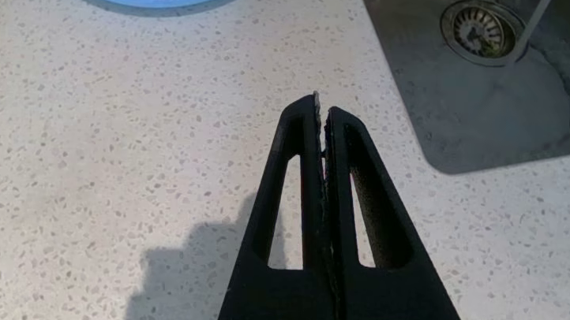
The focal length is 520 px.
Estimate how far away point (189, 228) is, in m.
0.260
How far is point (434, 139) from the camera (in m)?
0.567
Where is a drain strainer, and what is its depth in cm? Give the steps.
Location: (481, 26)
Opposite edges: (442, 15), (514, 44)
Span in the image = √((514 - 442)² + (44 - 15)²) = 78 px
Real span ≈ 9.6 cm
Depth = focal length × real span / span in the image = 520 × 9.6 / 78 = 64.0 cm
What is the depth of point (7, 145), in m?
0.279
